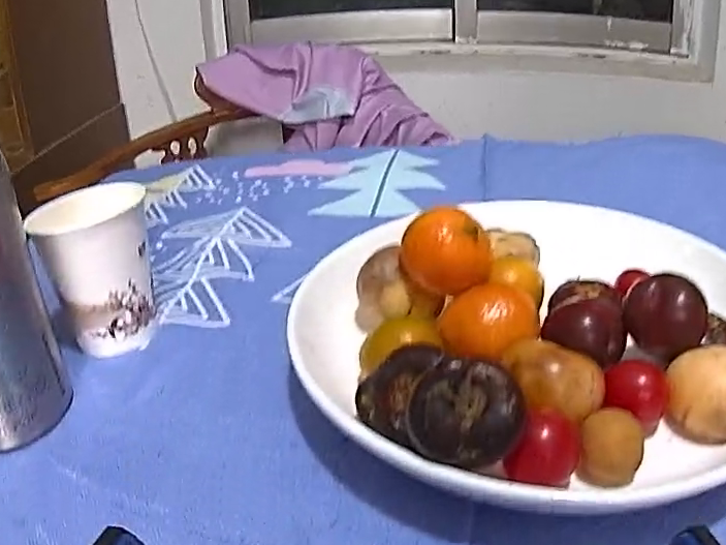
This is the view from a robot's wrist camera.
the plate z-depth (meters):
0.384
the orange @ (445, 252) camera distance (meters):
0.290
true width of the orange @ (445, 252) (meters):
0.043
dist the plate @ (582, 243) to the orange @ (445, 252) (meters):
0.134
